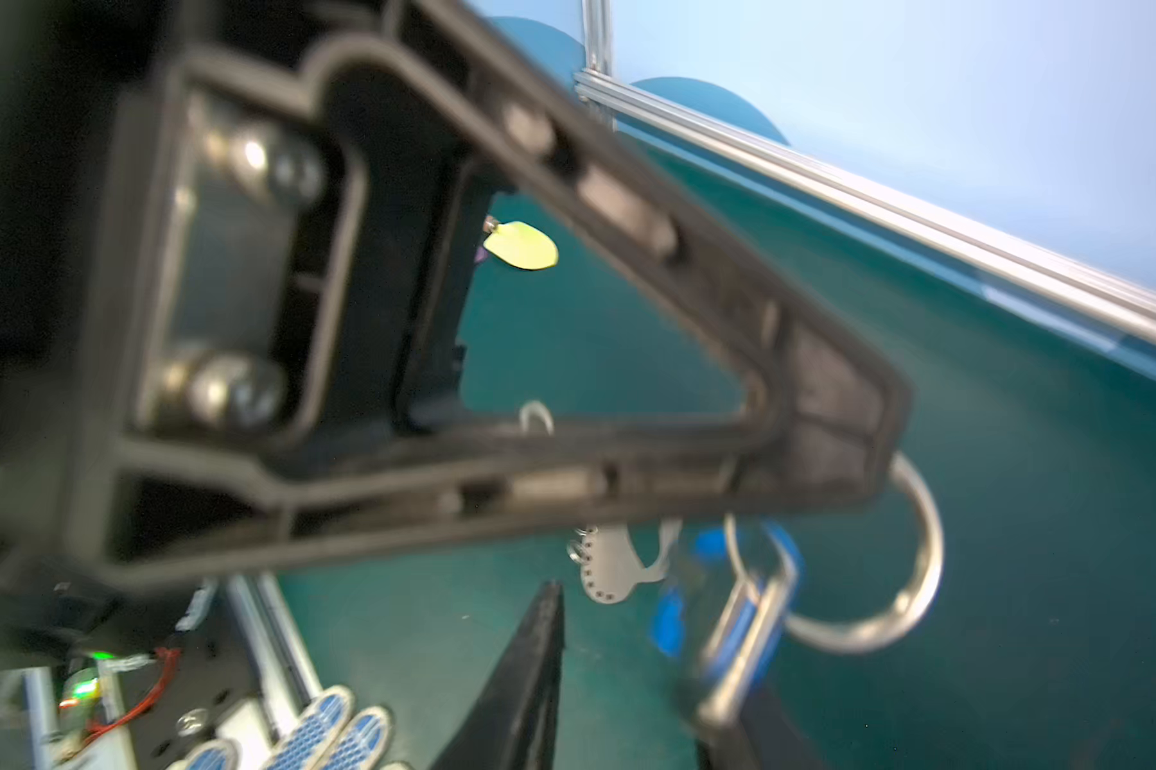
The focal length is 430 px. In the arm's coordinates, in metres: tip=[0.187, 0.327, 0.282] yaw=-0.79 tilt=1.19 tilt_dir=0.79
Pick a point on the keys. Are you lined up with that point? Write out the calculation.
Keys: pixel (747, 626)
Where the gripper would land if lowered vertically: (630, 704)
Gap right in the picture ≈ 0.021 m
Gap up in the picture ≈ -0.011 m, ignoring height (the point only appears above the landing spot because of the viewpoint)
Picture right, in the arm's axes = (cos(yaw), sin(yaw)) = (cos(-0.79), sin(-0.79)) = (0.704, -0.710)
Picture up, in the arm's axes = (-sin(yaw), cos(yaw)) = (0.710, 0.704)
Move = gap right · picture right + gap up · picture up = 0.021 · (0.704, -0.710) + (-0.011) · (0.710, 0.704) = (0.007, -0.023) m
Target = tip + move = (0.187, 0.327) + (0.007, -0.023) = (0.194, 0.304) m
Distance to move = √(0.007² + (-0.023)²) = 0.024 m
Lined up (within 0.02 m)? 0.024 ≥ 0.02, so no
